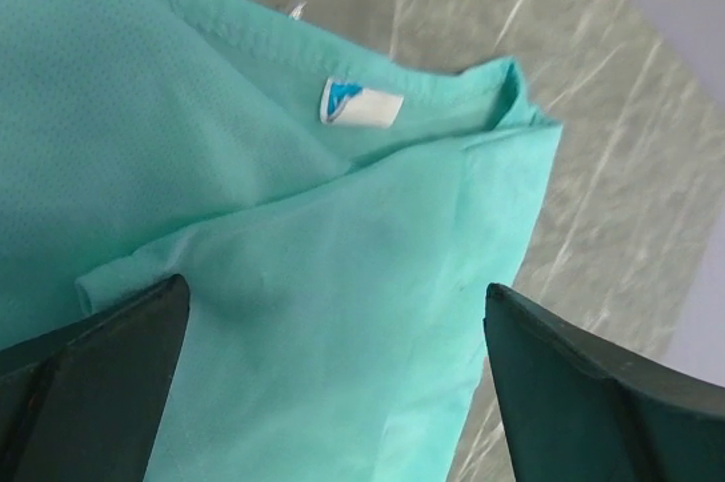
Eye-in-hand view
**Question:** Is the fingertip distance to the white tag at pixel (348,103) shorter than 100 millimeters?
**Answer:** Yes

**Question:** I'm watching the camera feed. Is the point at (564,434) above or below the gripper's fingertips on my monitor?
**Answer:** Below

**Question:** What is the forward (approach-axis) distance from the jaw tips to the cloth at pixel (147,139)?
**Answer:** 1.9 centimeters

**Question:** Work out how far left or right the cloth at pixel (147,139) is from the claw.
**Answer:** Left by 4.6 centimeters

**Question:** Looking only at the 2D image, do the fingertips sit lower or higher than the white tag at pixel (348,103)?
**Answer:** Lower

